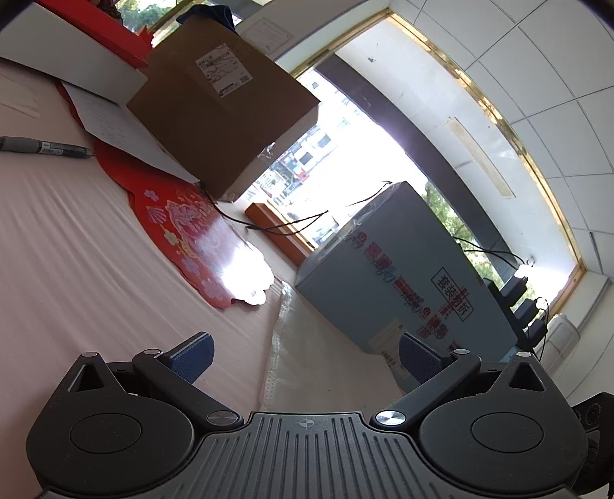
From this vantage point, how far off is point x=213, y=258, in inches?
about 11.8 inches
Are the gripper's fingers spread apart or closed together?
Open, spread apart
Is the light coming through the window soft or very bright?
Very bright and overexposed
Does point x=283, y=299 or the point near x=407, y=284 sit farther from the camera?
the point near x=407, y=284
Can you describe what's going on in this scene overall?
The view is tilted and looks across a pale tabletop toward a bright window. Cardboard boxes, a red decorative piece with a floral pattern, a marker-like pen and some black cables are spread around. The dark gripper fills the bottom of the picture.
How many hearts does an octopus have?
An octopus has three hearts.
From where the camera is, is point x=134, y=253 the more distant one compared to point x=509, y=210? Return a boolean.
false
